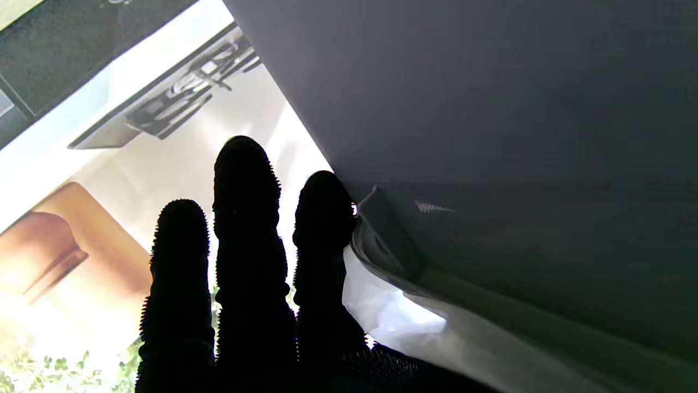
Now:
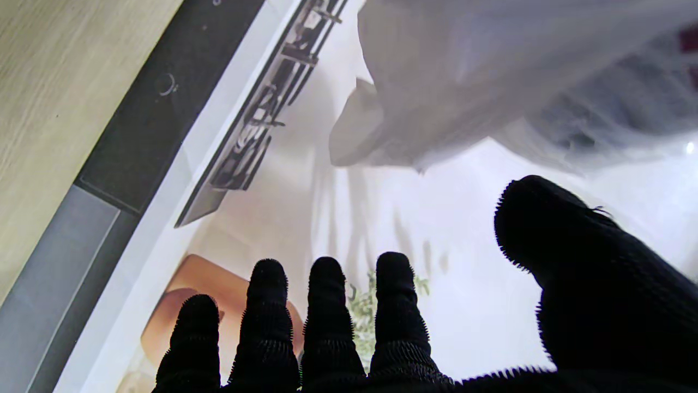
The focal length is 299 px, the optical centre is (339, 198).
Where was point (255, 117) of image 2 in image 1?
[203, 68]
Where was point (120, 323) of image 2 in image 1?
out of view
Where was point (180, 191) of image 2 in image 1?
[88, 111]
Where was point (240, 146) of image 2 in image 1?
[174, 92]
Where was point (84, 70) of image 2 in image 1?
out of view
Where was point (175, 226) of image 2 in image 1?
[70, 146]
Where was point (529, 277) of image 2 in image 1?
[406, 329]
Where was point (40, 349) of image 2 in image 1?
out of view
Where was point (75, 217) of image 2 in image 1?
out of view
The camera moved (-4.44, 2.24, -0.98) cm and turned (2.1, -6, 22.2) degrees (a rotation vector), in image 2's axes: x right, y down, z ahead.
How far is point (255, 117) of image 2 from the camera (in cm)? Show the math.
In image 1: (203, 68)
Lens distortion: small
With the camera's turn undone = (203, 68) rotated by (-2.1, 6, -22.2) degrees = (206, 138)
Disparity in x = 206 - 255 = -49 px
Pixels from centre = 206 - 339 = -133 px
Depth = (focal length · move right - pixels from centre · move ahead) / disparity = (299 · (-4.44) - (-133) · (-0.98)) / (-49) = (-1327.56 - 130.34) / (-49) = -1457.9 / (-49) = 29.8 cm
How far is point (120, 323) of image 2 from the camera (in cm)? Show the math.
In image 1: out of view, so can't triangulate
Depth by eye ≈ 27.1 cm
